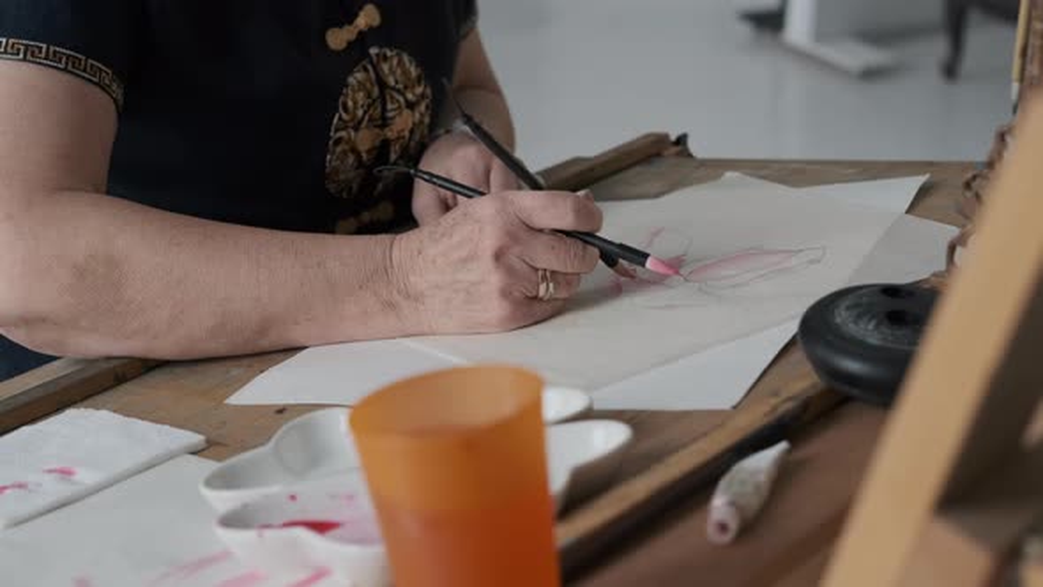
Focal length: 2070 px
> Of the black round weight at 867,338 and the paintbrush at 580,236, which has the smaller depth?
black round weight
